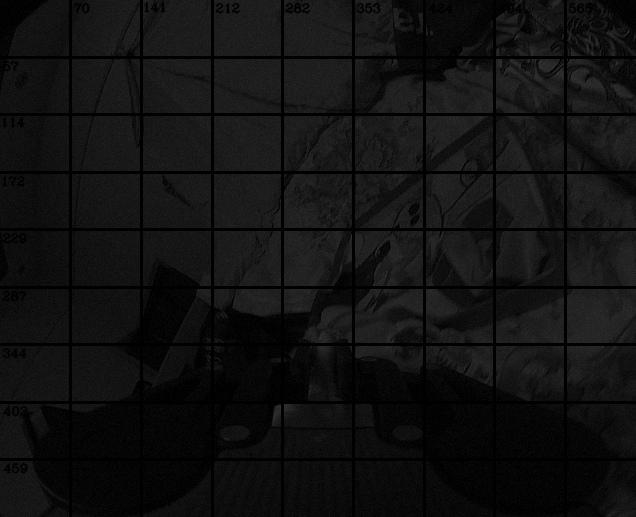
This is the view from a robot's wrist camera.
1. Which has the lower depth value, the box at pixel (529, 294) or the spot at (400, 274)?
That would be the box at pixel (529, 294).
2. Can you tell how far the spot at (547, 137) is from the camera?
The spot at (547, 137) sits about 21.5 cm away.
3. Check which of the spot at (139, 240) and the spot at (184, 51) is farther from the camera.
The spot at (139, 240), I'd say.
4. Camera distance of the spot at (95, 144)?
116.6 cm.
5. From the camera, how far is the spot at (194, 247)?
About 156.1 cm.
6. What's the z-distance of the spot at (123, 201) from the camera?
Its depth is about 139.6 cm.
